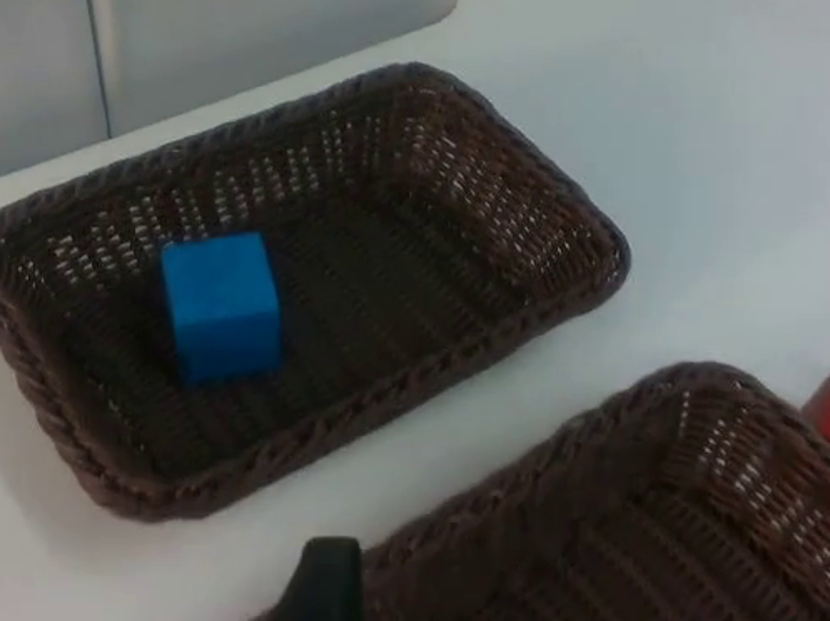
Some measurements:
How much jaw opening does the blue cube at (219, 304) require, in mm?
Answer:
50 millimeters.
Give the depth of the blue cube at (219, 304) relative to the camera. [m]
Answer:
0.471 meters.
